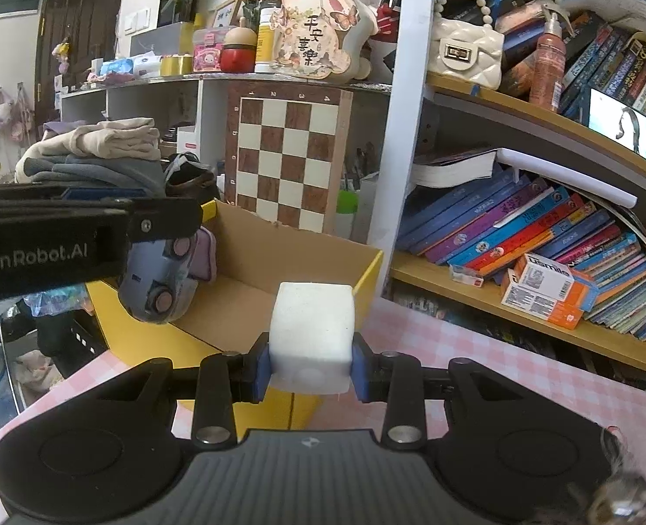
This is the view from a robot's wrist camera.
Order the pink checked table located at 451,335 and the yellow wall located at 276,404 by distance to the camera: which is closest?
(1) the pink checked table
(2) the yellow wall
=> 2
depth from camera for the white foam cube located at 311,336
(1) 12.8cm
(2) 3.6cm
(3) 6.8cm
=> 1
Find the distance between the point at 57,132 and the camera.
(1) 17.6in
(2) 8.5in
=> 1
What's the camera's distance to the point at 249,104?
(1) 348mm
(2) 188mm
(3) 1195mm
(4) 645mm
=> 1
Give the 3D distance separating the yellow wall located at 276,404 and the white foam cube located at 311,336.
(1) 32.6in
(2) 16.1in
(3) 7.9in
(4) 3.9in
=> 4
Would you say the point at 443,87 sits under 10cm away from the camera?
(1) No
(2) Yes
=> 1
